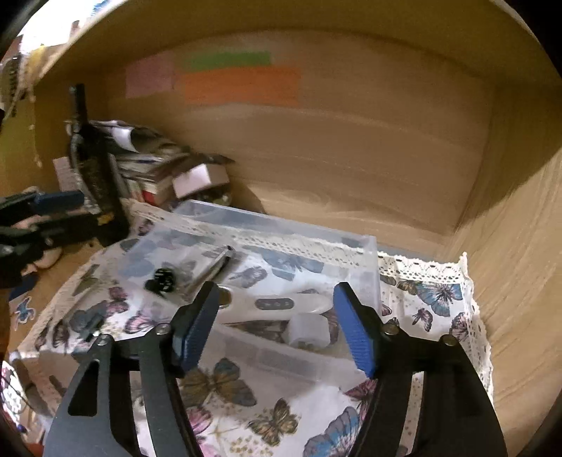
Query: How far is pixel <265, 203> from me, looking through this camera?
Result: 39.2 cm
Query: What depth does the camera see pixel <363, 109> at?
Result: 25.6 cm
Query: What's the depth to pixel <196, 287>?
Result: 25.1 cm
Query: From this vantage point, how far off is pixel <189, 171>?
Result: 31.5 cm
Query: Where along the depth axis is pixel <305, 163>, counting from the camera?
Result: 33.1 cm
